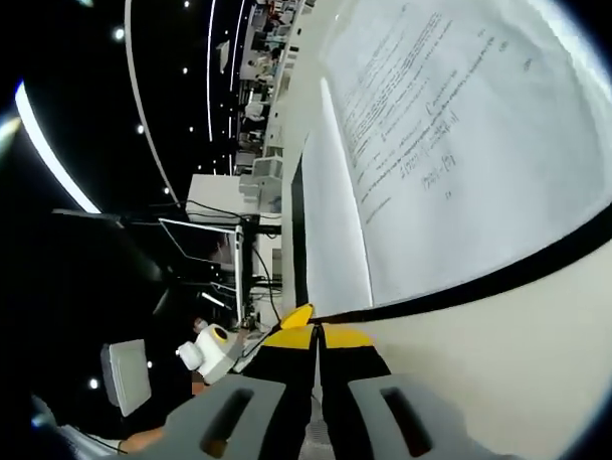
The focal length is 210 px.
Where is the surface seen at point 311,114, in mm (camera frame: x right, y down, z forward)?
(8, -229, 376)

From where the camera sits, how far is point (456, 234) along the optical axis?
0.230ft

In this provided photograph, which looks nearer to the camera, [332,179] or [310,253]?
[332,179]

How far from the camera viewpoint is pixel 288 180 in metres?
0.59

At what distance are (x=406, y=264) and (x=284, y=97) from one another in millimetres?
2795

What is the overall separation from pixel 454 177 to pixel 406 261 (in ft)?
0.17

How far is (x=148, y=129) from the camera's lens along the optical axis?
7.189 ft

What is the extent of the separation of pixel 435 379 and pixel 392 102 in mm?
163

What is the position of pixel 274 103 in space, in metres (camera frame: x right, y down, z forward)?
(-0.403, -1.597, 2.317)

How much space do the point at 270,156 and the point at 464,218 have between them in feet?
11.15

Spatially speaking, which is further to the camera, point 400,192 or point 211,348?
point 211,348

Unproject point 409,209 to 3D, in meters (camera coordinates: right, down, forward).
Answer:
(0.053, -0.011, 0.100)

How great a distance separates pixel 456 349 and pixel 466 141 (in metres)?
0.09

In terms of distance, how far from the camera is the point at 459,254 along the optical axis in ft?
0.22

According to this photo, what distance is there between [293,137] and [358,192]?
0.47 meters

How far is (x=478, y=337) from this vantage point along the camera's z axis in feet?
0.19

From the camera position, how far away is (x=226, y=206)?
4.21 metres

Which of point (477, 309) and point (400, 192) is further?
point (400, 192)

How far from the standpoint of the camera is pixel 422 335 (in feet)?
0.30

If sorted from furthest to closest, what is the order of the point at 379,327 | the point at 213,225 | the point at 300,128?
the point at 213,225, the point at 300,128, the point at 379,327

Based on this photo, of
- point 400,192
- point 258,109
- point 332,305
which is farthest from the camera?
point 258,109

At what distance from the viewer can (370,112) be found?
13.6cm

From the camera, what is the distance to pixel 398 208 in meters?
0.11
